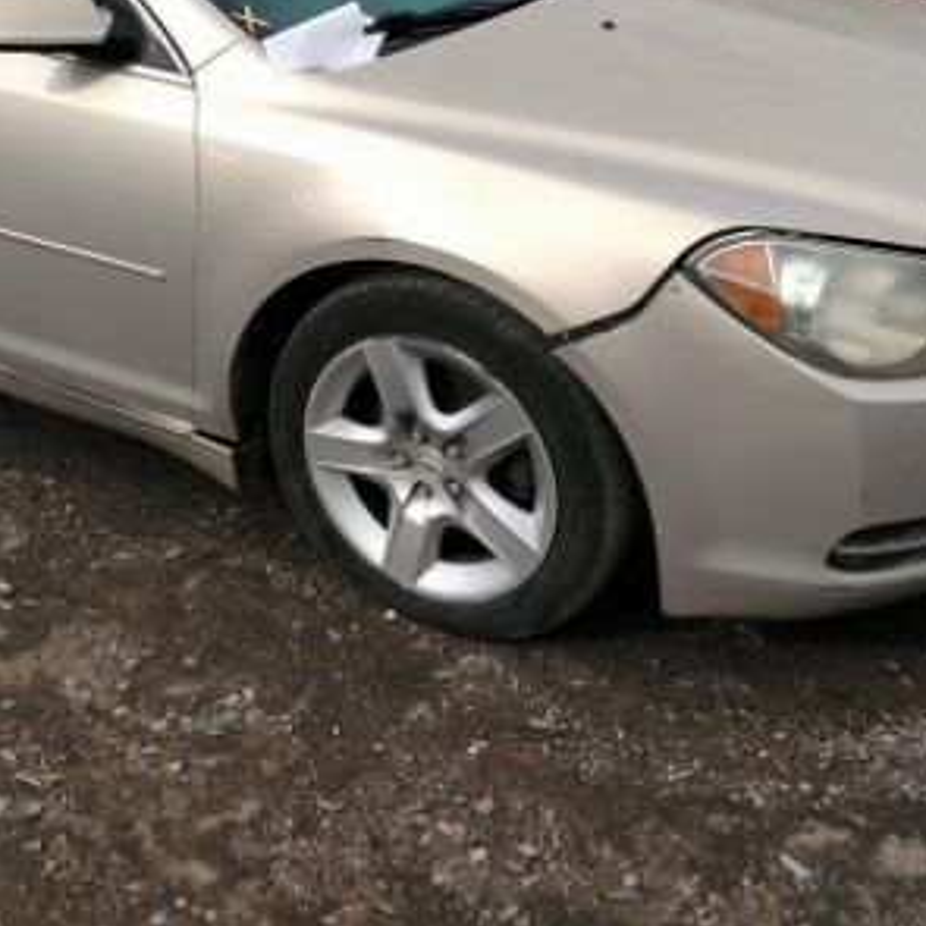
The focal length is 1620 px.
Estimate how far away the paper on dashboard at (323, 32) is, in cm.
299.6
